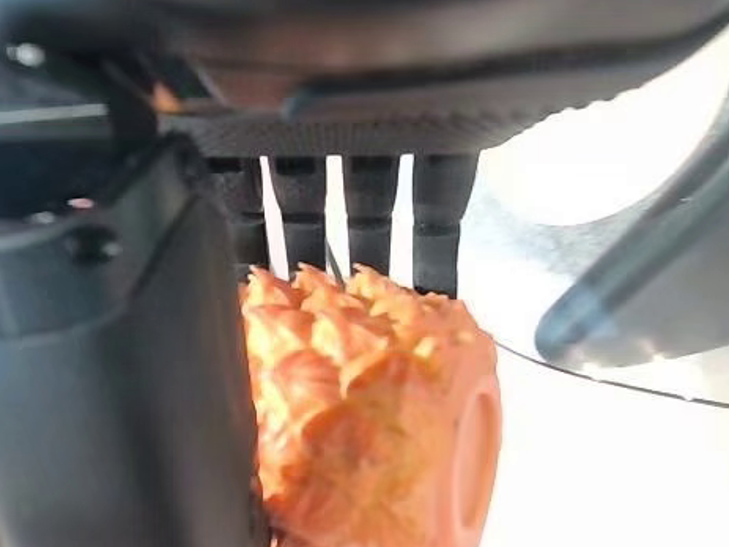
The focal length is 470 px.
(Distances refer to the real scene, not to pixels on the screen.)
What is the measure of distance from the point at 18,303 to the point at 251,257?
3.85 inches

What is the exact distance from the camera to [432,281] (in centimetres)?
13.3

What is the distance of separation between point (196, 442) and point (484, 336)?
0.260 ft

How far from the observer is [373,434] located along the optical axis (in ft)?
0.315

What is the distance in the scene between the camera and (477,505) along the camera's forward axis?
116 mm

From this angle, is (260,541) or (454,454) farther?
(454,454)

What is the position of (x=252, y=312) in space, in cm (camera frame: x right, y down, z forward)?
(-2.8, 1.0, 11.5)

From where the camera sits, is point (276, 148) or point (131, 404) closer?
point (131, 404)

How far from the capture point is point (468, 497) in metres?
0.110

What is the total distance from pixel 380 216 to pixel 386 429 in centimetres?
6.9

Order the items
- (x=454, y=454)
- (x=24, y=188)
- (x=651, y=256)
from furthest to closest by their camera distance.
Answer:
1. (x=651, y=256)
2. (x=454, y=454)
3. (x=24, y=188)

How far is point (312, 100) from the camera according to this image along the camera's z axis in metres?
0.054

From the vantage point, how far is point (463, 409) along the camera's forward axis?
0.109 metres

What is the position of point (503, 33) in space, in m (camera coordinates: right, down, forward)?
(0.014, -0.024, 0.049)

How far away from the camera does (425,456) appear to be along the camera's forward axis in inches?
3.89

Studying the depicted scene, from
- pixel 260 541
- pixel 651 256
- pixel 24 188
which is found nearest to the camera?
pixel 24 188

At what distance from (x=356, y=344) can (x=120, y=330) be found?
6.3 cm

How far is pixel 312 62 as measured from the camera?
5.0 cm

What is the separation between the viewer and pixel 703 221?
28.0 centimetres

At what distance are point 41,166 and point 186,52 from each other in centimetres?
1.9

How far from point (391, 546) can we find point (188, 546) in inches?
1.98

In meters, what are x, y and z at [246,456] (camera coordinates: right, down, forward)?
(-0.018, 0.027, 0.068)

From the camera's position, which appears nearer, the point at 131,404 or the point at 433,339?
the point at 131,404
